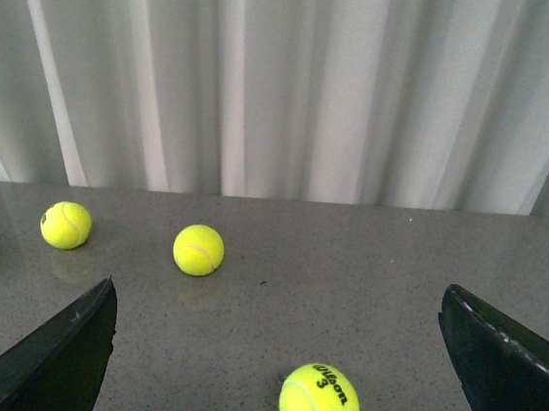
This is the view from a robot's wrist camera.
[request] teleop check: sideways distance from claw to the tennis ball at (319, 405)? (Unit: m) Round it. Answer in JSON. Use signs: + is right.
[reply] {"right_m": 0.05}
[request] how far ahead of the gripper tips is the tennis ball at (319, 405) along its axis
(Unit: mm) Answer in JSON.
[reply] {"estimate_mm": 106}
